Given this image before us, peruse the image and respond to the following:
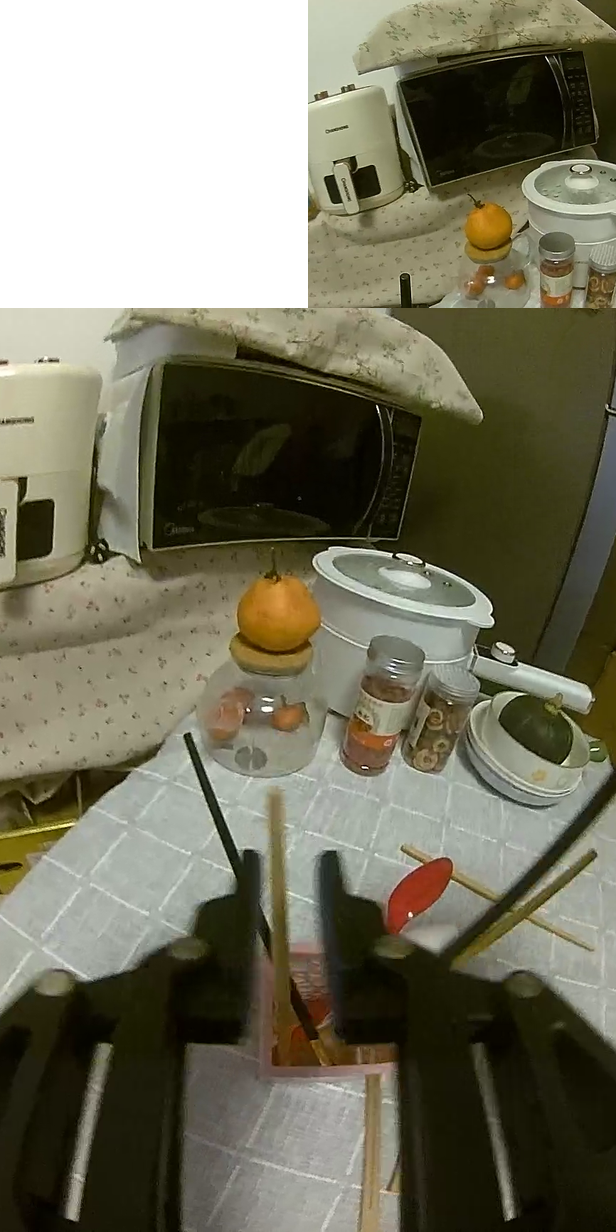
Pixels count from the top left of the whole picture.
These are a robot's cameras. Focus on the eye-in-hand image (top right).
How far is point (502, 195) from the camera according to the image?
721 mm

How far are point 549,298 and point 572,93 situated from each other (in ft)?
1.512

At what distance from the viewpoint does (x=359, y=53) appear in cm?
47.8

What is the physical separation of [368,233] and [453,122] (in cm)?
32.9

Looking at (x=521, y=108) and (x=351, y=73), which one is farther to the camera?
(x=351, y=73)

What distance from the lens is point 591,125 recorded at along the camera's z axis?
0.697 metres

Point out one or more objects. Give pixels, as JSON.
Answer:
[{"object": "black chopstick", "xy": [406, 301]}]

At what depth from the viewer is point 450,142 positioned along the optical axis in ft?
2.029

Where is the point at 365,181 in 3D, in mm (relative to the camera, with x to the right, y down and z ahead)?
(-220, 60, 647)

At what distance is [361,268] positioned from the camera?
664 mm

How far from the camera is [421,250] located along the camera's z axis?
70.0 cm

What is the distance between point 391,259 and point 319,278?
0.203m

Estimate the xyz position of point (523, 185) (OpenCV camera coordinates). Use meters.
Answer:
(0.120, 0.055, 0.557)

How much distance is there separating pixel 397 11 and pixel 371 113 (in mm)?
247

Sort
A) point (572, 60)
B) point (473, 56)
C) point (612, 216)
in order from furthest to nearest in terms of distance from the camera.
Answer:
point (572, 60), point (473, 56), point (612, 216)

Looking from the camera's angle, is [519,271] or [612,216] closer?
[612,216]

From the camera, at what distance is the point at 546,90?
64.1 cm

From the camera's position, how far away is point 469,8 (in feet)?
1.807
